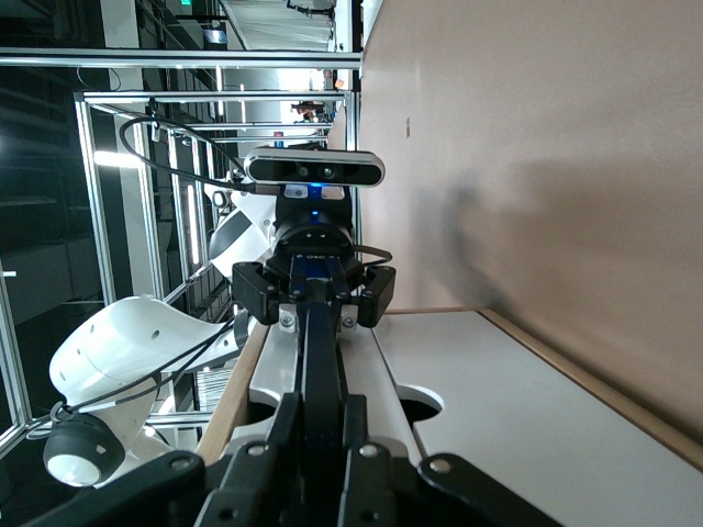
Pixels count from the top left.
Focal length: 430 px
<question>Find the depth of the spot at pixel 454,18. (in inches)</question>
<answer>18.1 inches</answer>
<question>The spot at pixel 650,266 or the spot at pixel 587,284, farther from camera?</question>
<answer>the spot at pixel 587,284</answer>
<question>Let me know the depth of the spot at pixel 464,484. (in inches)</question>
<answer>4.0 inches</answer>
<question>Please tell me the depth of the spot at pixel 222,505 as seen from the camera. (in inches)</question>
<answer>3.5 inches</answer>
<question>Compute the depth of the spot at pixel 350,383 in camera coordinates. (in inches)</question>
<answer>9.2 inches</answer>
<question>What depth would a depth sensor at the camera report for the spot at pixel 279,389, in inches?</question>
<answer>9.0 inches</answer>
<question>Please compute the straight-line distance between the spot at pixel 650,266 and the spot at pixel 350,383. (in inches)</question>
<answer>6.3 inches</answer>
